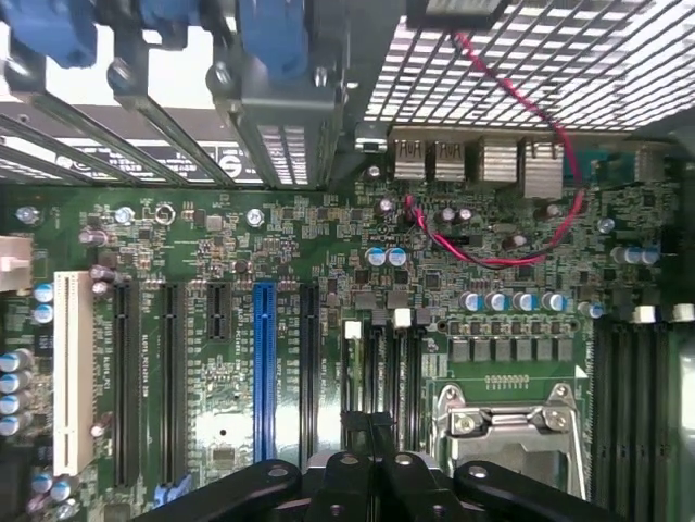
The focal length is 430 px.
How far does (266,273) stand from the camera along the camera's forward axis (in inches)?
7.84

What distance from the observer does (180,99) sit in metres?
0.095

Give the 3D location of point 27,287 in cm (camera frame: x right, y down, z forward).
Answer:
(-14.2, 1.0, 18.8)

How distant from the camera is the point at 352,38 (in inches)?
3.96

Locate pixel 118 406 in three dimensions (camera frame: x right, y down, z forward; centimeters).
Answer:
(-10.3, 6.3, 19.1)

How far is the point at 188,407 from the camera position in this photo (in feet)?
0.645

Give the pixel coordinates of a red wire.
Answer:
[572,160]

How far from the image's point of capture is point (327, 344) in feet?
0.660

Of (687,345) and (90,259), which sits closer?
(90,259)

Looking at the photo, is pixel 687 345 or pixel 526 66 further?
pixel 687 345

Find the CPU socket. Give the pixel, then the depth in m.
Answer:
(506, 419), 0.203 m

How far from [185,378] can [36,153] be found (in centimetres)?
10.9

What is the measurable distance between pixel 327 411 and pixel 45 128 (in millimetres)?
155

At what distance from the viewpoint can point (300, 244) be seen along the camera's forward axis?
20.0 centimetres

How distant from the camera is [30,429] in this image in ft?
0.622

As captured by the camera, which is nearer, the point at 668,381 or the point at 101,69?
the point at 101,69

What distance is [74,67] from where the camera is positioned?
85 mm

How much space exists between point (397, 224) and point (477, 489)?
0.132 meters

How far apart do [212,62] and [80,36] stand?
0.024m
